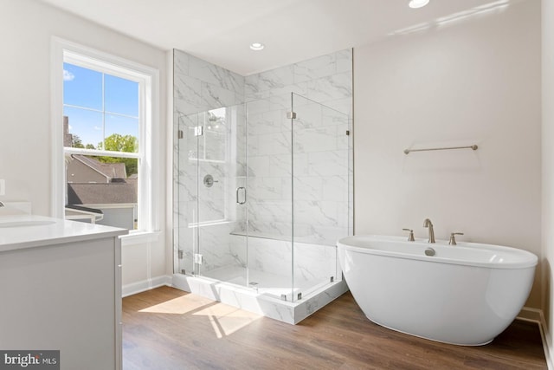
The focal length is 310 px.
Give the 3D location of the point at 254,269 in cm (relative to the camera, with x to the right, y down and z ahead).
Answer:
(-24, 89, 328)

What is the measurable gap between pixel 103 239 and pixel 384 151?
2.71 m

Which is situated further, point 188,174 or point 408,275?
point 188,174

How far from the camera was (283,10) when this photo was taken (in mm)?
2750

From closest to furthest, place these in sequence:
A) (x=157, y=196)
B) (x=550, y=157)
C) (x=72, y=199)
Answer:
1. (x=550, y=157)
2. (x=72, y=199)
3. (x=157, y=196)

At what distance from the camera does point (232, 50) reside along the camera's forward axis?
361cm

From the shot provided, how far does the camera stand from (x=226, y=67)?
13.5 feet

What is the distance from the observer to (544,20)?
92.0 inches

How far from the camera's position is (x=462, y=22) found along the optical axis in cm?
282

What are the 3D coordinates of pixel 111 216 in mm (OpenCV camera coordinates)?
(-1712, 322, 3242)

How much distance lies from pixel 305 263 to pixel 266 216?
63 cm

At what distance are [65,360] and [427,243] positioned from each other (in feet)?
8.78

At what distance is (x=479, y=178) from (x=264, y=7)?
2389mm

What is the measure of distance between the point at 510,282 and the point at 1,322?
261 centimetres

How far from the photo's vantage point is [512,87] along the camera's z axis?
2.62 meters

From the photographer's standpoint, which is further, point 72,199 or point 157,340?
point 72,199

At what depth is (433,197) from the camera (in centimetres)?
296

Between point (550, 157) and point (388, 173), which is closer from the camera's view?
point (550, 157)

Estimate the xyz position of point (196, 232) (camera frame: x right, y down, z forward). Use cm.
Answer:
(-92, 54, 356)

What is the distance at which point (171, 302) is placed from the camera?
3.03 m

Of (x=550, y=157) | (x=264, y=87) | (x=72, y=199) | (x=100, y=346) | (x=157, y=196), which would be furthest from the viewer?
(x=264, y=87)

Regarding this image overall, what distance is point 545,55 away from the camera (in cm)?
229

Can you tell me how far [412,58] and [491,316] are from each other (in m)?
2.34
